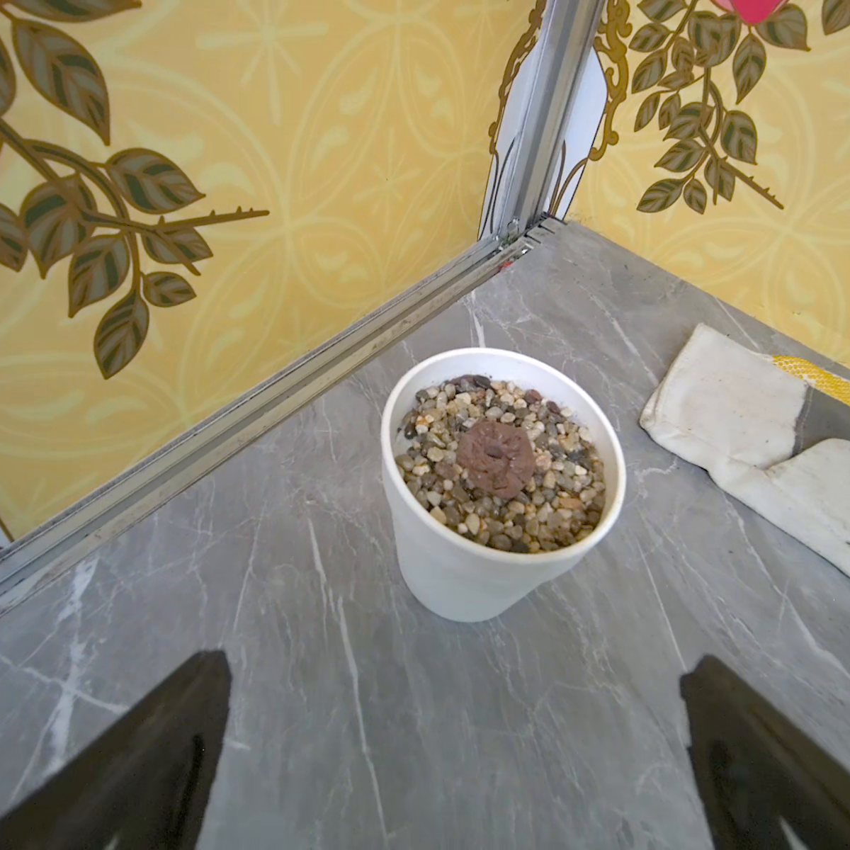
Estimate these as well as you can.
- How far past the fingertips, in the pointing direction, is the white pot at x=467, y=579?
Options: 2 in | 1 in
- 2 in
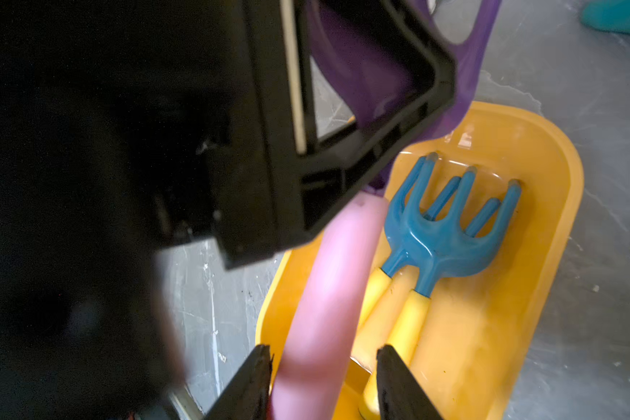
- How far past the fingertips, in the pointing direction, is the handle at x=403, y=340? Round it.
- 3 in.
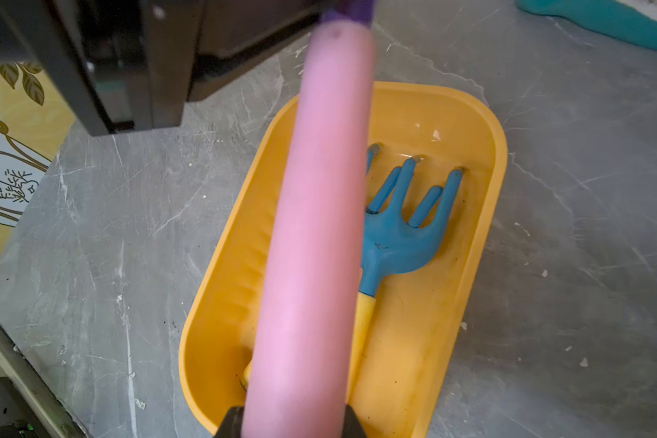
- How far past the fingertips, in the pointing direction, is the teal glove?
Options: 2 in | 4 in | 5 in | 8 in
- 8 in
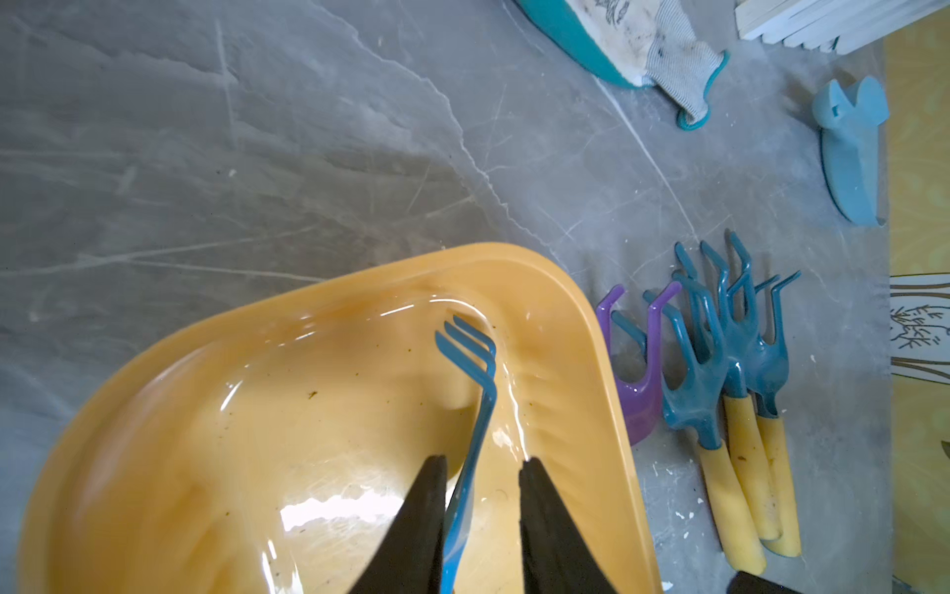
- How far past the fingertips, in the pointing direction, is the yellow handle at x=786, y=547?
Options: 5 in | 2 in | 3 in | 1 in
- 3 in
